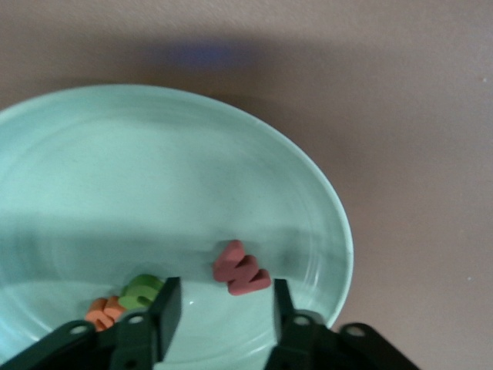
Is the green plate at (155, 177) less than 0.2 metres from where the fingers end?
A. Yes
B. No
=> A
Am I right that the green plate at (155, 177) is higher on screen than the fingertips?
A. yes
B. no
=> A
